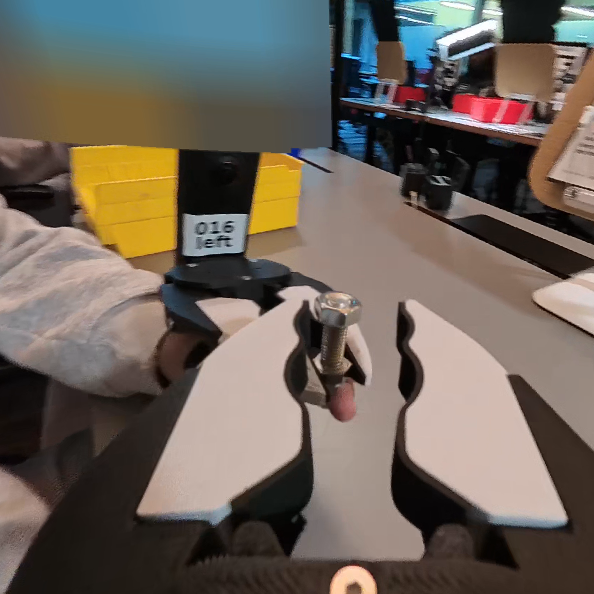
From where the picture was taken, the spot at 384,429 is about 0.29 m away.
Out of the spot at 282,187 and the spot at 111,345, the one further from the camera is the spot at 282,187.
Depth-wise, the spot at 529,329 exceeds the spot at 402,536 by 0.18 m.
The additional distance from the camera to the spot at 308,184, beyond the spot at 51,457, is 0.54 m.
